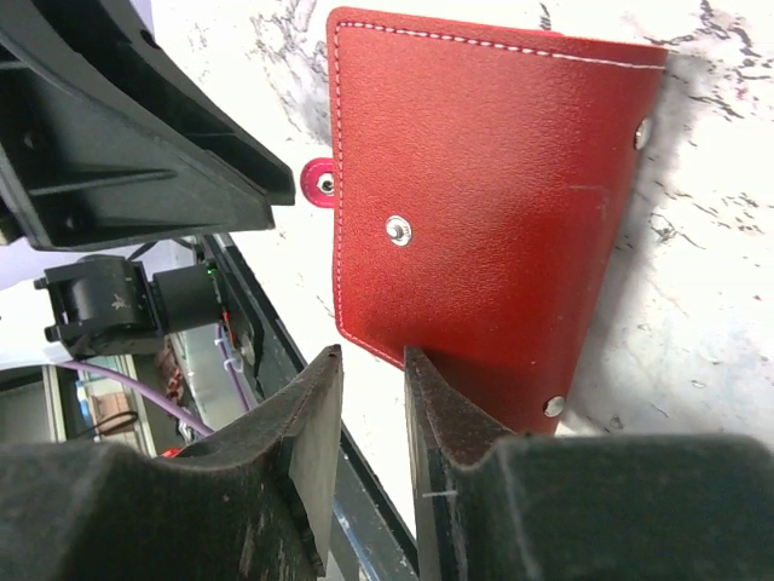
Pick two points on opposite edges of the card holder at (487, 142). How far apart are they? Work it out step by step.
Physical size ≈ 7.7 cm
Edge pixels: (334, 205), (614, 242)
Size in pixels = √((614 − 334)² + (242 − 205)²) = 282 px
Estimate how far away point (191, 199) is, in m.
0.171
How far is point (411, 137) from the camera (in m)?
0.115
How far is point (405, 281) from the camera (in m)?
0.137
